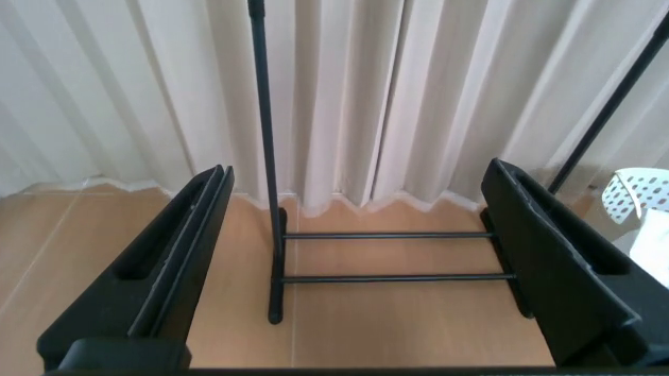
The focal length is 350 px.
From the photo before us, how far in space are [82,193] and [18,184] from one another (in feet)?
0.68

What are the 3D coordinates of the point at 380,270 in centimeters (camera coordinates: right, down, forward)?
(14.8, 26.6, 112.3)

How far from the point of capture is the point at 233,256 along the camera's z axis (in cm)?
113.5

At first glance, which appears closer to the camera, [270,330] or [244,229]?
[270,330]

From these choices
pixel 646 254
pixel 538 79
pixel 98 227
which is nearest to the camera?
pixel 646 254

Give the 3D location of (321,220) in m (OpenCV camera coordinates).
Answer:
(-0.050, 0.117, 1.264)

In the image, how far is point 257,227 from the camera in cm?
122.7

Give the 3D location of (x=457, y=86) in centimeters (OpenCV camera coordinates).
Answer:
(33.9, -28.1, 96.3)

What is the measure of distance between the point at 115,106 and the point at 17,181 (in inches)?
22.31

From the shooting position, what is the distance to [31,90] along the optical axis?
100.4cm

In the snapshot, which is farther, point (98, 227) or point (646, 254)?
point (98, 227)

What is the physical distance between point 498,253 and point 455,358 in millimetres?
412

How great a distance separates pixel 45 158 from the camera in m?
1.19

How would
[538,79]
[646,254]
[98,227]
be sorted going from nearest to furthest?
[646,254] < [538,79] < [98,227]

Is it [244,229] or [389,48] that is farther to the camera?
[244,229]

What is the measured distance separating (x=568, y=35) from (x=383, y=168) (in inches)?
24.14

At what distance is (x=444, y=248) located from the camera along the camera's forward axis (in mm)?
1198

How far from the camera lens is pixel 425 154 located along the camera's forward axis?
1170mm

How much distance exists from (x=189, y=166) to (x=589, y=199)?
153.1 centimetres

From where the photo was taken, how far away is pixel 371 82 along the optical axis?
0.93 metres

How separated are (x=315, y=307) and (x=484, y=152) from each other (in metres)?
0.76

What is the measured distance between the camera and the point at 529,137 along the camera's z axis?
119.1 centimetres

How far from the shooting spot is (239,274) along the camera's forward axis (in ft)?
3.58
